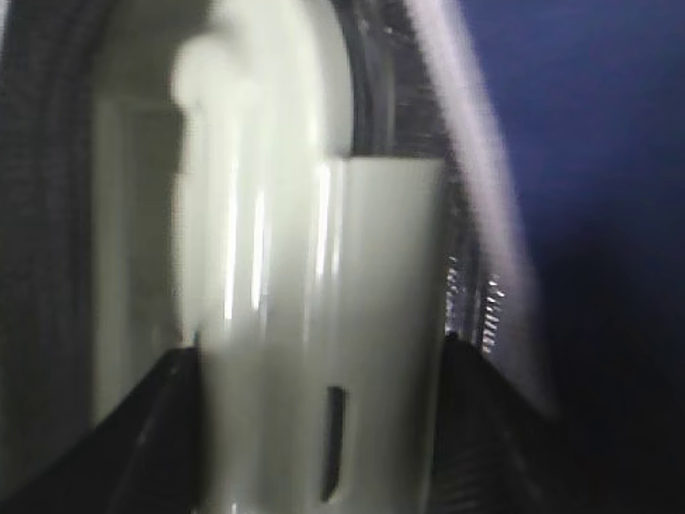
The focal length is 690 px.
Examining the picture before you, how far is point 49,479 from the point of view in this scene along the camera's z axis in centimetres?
7.8

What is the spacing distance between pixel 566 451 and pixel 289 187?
48 millimetres

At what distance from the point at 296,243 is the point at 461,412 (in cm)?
3.3

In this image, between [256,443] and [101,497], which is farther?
[256,443]

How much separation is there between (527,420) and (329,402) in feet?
0.086

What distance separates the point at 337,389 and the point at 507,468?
25 millimetres

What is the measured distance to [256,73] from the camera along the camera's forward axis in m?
0.094

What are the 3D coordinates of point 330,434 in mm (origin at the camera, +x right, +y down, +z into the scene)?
(-2, 25, 96)

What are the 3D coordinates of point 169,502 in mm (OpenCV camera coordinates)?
(-22, 31, 89)

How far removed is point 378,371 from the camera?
0.309ft

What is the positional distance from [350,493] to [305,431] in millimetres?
11

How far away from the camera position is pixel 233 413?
0.337 ft

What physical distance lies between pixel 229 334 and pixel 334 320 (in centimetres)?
1.8

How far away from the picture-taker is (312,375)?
0.313ft

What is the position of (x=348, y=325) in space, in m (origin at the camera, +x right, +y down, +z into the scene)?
(0.001, 0.009, 0.093)

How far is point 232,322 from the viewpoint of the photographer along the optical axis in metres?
0.100

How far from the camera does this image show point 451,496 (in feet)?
0.337

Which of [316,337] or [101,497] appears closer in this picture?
[101,497]

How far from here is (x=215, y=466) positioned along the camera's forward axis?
107 mm

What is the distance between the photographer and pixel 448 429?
0.103 m

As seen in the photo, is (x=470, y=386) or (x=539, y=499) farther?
(x=470, y=386)
